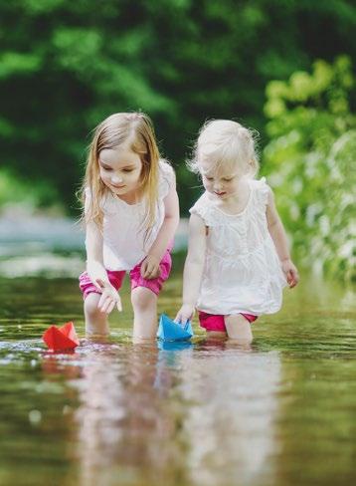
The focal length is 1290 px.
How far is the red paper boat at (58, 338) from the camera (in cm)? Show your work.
Opposite edges: (43, 341), (76, 334)
Actual size: about 11.8 cm
Apparent size = sqrt((76 - 43)^2 + (341 - 334)^2) = 34 px
Depth = focal length * actual size / apparent size = 1290 * 11.8 / 34 = 447.7 cm
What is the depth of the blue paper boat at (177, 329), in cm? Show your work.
Opposite edges: (157, 333), (193, 333)
Actual size: about 13.5 cm
Apparent size = 193 - 157 = 36 px
Depth = focal length * actual size / apparent size = 1290 * 13.5 / 36 = 483.8 cm
